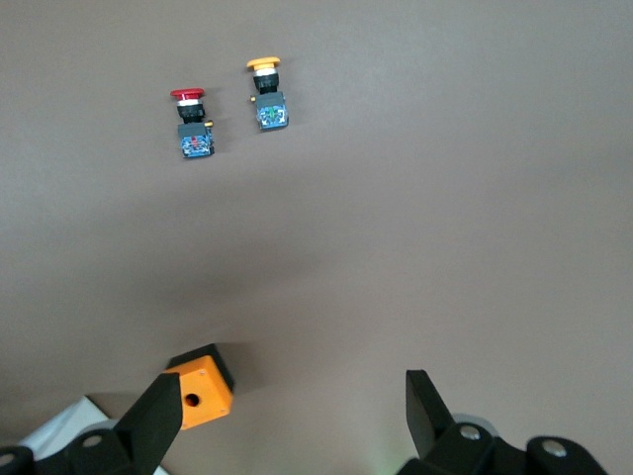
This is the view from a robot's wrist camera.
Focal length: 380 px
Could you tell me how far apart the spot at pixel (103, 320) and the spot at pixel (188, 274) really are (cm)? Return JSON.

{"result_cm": 14.1}

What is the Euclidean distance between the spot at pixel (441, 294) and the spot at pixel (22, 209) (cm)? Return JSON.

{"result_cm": 57.5}

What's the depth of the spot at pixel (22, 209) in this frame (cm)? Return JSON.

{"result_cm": 48.6}

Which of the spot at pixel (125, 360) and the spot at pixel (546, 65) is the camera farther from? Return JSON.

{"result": "spot at pixel (125, 360)"}

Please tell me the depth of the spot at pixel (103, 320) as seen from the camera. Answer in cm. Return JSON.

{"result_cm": 53.4}

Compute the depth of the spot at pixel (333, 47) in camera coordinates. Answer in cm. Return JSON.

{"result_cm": 45.7}

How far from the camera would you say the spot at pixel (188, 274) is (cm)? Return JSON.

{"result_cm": 52.4}

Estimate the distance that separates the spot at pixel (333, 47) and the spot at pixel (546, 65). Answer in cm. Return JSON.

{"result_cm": 26.9}

